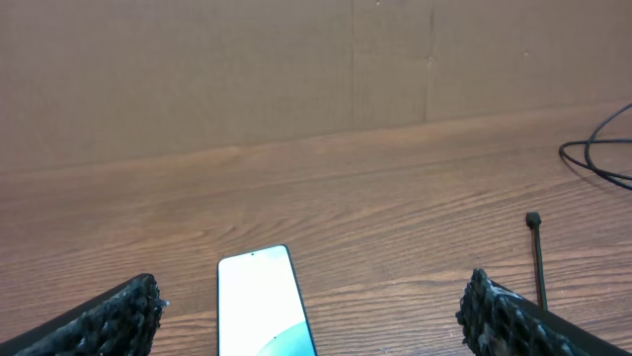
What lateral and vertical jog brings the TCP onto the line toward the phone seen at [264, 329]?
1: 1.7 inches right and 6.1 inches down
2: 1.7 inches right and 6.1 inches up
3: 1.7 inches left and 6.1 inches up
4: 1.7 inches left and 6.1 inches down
4

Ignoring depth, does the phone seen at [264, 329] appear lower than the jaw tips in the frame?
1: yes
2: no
1

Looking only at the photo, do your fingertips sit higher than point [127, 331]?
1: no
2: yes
2

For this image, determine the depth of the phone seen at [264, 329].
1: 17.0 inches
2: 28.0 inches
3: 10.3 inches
3

